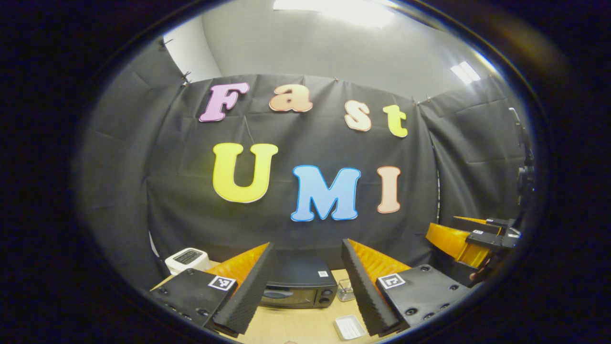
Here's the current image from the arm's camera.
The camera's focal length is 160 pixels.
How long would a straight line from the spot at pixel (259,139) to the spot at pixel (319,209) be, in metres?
About 0.537 metres.
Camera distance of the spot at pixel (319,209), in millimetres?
About 784 millimetres.
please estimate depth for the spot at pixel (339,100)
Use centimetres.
About 85.2 centimetres.
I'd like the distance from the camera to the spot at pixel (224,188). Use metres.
About 0.717 metres.
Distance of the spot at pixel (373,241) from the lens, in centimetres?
About 80.2 centimetres.
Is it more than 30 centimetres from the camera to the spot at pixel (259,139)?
Yes.
